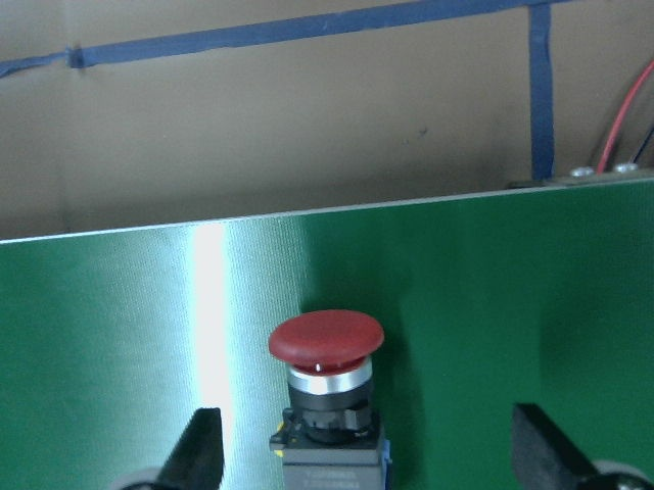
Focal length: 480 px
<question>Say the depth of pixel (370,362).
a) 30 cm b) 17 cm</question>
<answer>b</answer>
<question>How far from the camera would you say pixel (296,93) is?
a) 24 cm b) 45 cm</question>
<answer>a</answer>
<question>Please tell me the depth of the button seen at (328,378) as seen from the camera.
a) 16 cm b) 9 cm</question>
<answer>a</answer>
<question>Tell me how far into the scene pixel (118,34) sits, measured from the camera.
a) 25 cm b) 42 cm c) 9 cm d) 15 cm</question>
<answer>a</answer>
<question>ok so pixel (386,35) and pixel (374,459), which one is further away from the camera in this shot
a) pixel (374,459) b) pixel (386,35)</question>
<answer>b</answer>
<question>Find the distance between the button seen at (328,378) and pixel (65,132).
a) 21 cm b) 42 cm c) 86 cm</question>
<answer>a</answer>
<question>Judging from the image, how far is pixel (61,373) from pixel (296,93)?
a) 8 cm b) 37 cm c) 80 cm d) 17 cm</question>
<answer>d</answer>
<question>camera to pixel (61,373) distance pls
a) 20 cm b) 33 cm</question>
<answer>a</answer>
